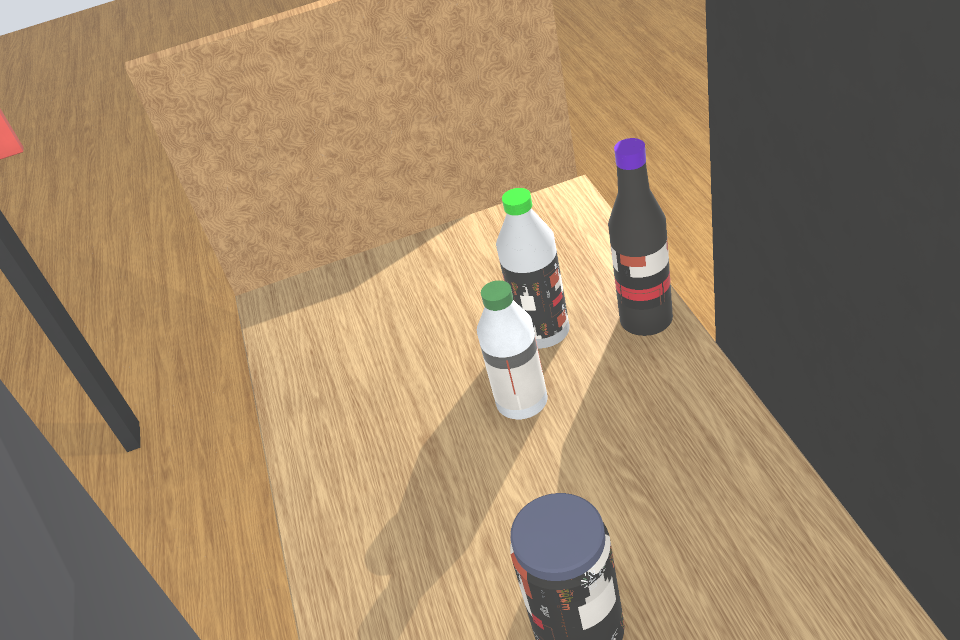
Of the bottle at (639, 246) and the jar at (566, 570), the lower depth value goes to the jar.
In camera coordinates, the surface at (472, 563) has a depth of 88.6 cm.
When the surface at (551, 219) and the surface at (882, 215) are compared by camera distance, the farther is the surface at (551, 219).
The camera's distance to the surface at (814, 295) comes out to 120.6 cm.
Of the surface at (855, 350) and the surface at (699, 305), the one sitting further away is the surface at (699, 305).
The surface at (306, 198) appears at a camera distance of 128.1 cm.
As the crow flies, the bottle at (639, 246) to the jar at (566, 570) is 39.6 cm.
